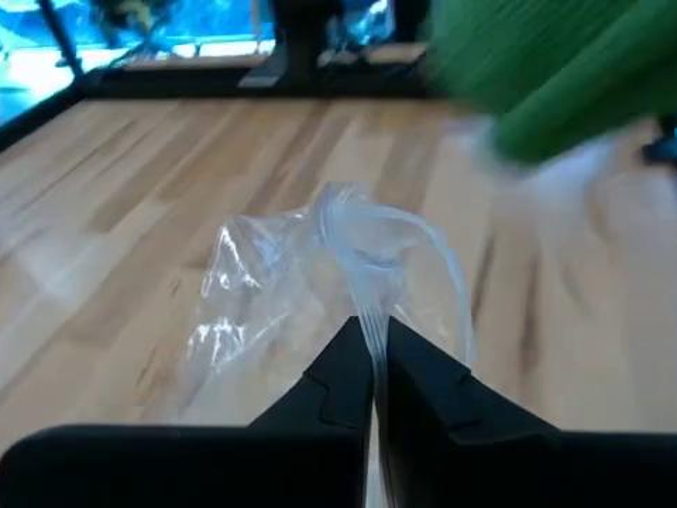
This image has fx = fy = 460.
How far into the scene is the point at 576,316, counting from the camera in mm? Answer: 280 mm
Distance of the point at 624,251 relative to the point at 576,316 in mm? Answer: 74 mm
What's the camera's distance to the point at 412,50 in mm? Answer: 590 mm
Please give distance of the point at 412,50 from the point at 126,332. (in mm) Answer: 486 mm
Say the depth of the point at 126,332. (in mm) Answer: 310 mm
